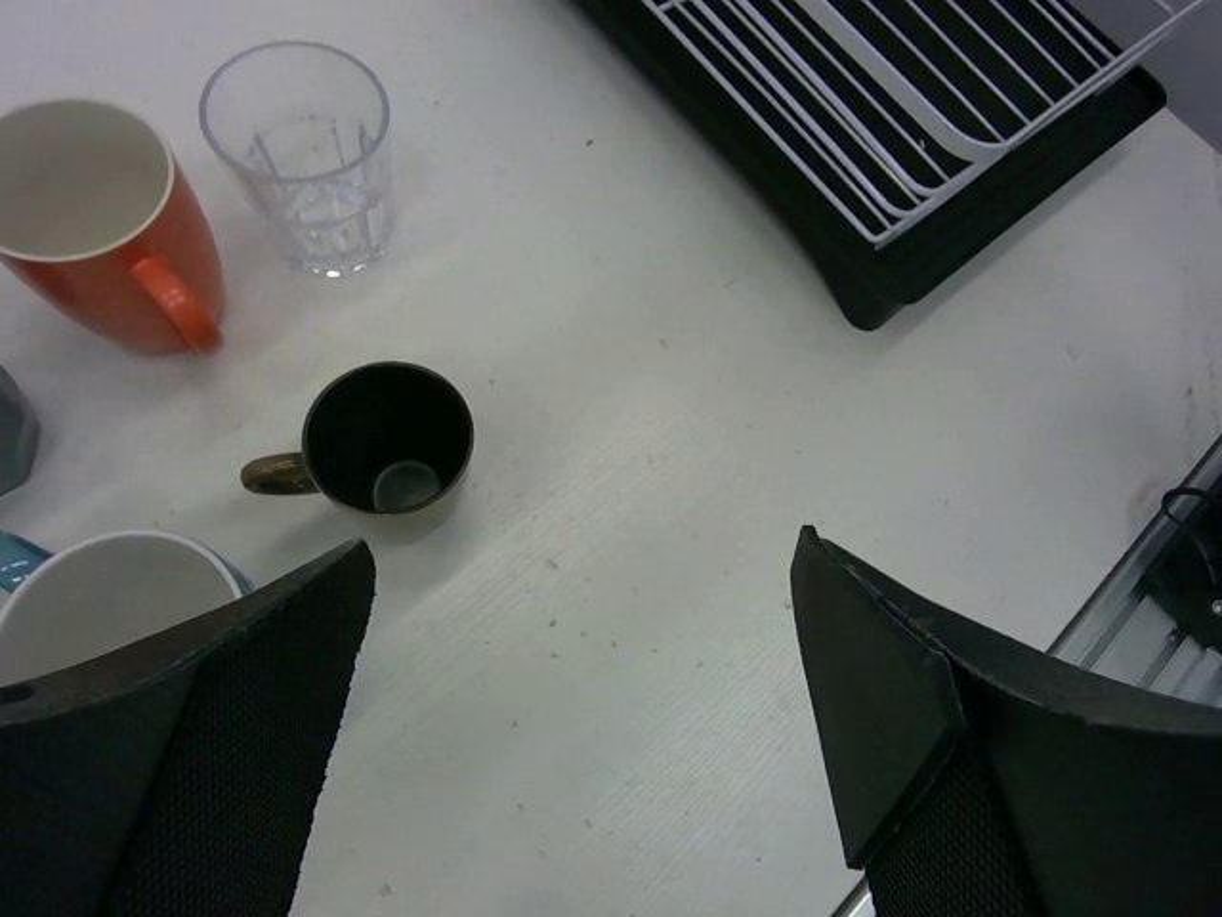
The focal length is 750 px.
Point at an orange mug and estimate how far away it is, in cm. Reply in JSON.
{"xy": [104, 228], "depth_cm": 33.0}
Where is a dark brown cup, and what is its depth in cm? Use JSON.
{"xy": [388, 434], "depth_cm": 35.0}
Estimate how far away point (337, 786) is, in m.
0.330
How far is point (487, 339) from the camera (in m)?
0.415
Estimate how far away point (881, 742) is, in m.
0.106
